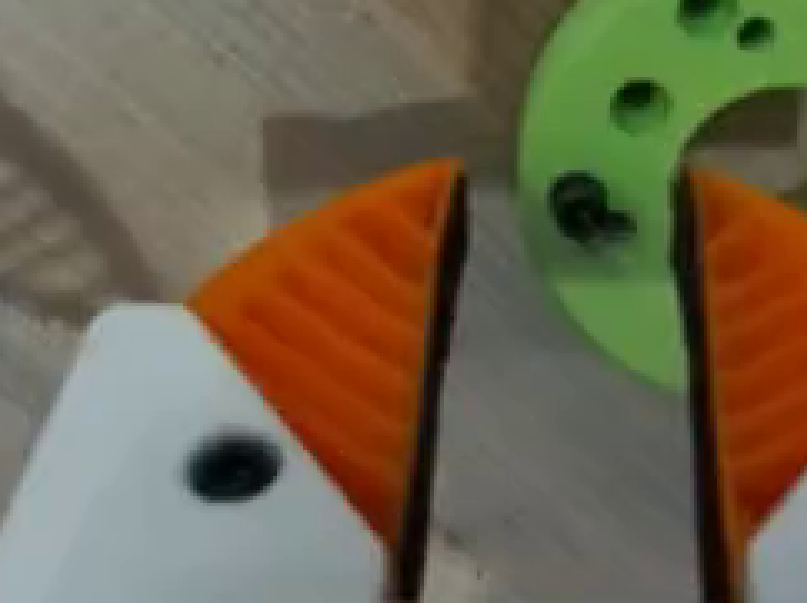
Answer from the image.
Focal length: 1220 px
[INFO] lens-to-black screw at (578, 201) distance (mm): 212
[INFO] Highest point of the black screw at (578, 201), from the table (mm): 19
